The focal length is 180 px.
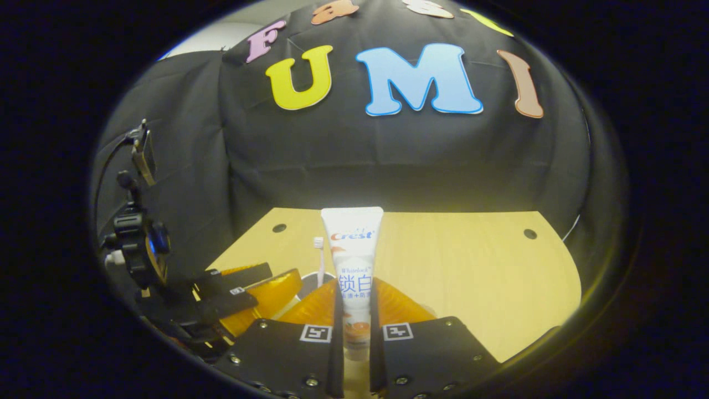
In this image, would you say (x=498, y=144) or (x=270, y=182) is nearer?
(x=498, y=144)

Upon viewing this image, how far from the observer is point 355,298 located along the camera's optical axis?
117 mm

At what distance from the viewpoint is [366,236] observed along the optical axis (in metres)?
0.121

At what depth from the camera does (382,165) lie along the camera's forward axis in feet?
1.889

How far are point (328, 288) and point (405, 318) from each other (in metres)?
0.066

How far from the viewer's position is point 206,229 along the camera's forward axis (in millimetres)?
684

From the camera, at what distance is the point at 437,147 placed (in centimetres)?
47.4

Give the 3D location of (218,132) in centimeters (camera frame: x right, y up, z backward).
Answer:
(-74.9, 44.6, -67.7)

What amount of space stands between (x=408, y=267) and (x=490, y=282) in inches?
7.97

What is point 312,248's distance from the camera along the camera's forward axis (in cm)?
48.3

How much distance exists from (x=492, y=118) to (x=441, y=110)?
0.165 m

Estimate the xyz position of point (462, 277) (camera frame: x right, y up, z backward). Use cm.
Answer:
(23.0, -17.8, -30.5)

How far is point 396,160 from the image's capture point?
0.550 metres

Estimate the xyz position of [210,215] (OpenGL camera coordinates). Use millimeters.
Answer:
(-773, -67, -716)

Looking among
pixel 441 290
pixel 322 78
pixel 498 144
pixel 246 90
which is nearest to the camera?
pixel 441 290

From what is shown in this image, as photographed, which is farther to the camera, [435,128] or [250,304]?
[435,128]

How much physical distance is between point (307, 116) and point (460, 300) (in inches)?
30.39

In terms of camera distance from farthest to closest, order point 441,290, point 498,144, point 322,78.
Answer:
1. point 322,78
2. point 498,144
3. point 441,290

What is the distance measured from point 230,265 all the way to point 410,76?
0.852m

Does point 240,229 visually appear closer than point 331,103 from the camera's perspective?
No

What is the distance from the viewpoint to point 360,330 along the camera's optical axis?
4.21 inches

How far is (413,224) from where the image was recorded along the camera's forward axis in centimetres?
53.1

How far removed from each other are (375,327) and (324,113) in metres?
0.667
